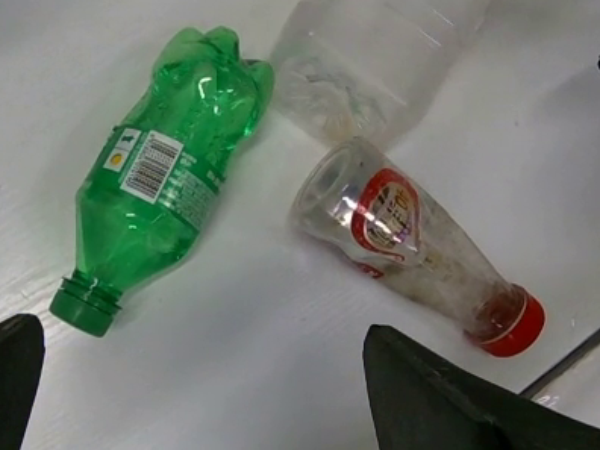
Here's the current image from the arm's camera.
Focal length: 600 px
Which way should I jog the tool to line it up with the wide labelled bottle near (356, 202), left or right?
Right
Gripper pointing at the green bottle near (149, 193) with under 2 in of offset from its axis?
Nope
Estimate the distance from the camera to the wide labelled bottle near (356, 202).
About 11.2 in
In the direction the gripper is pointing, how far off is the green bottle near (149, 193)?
About 4.4 in
